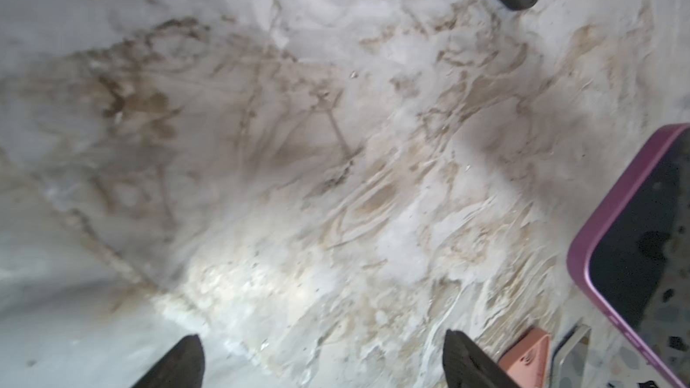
Would an arrow drawn from the gripper pointing toward the phone near (x=657, y=261) aim to the right or left?
right
Which way should the phone near (x=657, y=261) slide to get closer to the centre of the photo, left or right?
left
